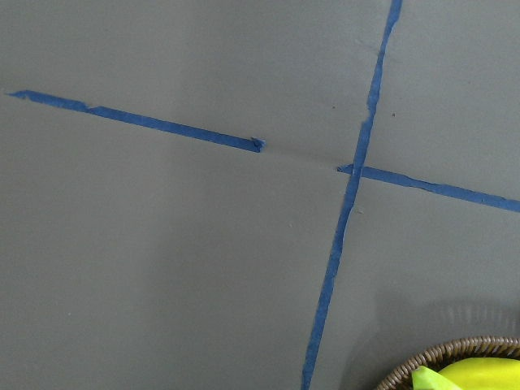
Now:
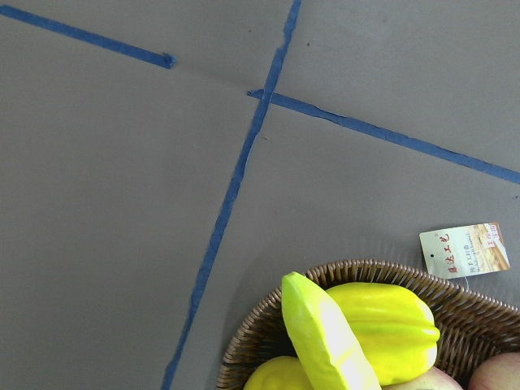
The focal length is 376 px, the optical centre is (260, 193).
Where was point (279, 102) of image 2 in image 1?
[369, 175]
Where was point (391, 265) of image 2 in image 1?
[510, 341]
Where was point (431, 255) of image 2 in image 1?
out of view
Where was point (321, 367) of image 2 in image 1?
out of view
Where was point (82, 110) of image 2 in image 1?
[181, 200]
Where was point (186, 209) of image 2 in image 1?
[288, 287]
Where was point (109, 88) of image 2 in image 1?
[204, 176]
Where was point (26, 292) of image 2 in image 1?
[145, 378]
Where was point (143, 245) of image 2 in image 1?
[250, 326]
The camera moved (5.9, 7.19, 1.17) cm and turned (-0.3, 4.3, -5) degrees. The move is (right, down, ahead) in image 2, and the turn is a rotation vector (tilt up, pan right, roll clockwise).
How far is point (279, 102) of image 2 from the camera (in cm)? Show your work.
In image 1: (369, 175)
Lens distortion: small
Corrected for the turn = (369, 175) rotated by (0.3, -4.3, 5) degrees = (340, 182)
Disparity in y = 182 - 102 = 80 px
Pixels from centre = 182 - 193 = -11 px
Depth = (focal length · move down - pixels from centre · move ahead) / disparity = (376 · 7.19 - (-11) · 1.17) / 80 = (2703.44 - (-12.87)) / 80 = 2716.31 / 80 = 34.0 cm
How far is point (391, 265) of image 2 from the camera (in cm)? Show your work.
In image 1: (510, 341)
Lens distortion: small
Corrected for the turn = (510, 341) rotated by (0.3, -4.3, 5) degrees = (458, 351)
Disparity in y = 351 - 265 = 86 px
Pixels from centre = 351 - 193 = 158 px
Depth = (focal length · move down - pixels from centre · move ahead) / disparity = (376 · 7.19 - 158 · 1.17) / 86 = (2703.44 - 184.86) / 86 = 2518.58 / 86 = 29.3 cm
